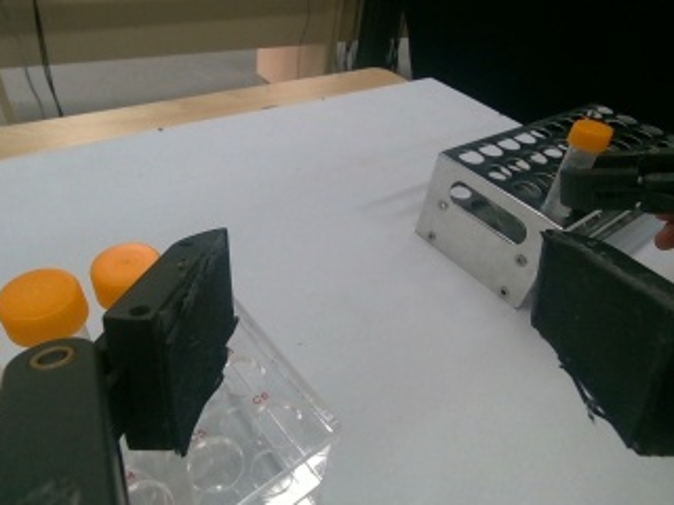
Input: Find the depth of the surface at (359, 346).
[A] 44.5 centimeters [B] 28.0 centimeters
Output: [B] 28.0 centimeters
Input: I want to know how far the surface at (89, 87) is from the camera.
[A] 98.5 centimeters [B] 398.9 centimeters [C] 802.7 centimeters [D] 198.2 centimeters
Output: [D] 198.2 centimeters
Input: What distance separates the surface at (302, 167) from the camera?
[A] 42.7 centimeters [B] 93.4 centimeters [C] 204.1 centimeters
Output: [A] 42.7 centimeters
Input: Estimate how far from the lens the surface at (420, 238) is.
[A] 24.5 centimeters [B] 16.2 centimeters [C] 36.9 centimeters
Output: [C] 36.9 centimeters
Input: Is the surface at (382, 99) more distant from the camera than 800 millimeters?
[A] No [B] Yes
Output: [A] No
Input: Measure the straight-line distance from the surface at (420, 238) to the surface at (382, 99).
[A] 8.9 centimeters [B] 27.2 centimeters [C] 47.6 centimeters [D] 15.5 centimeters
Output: [B] 27.2 centimeters
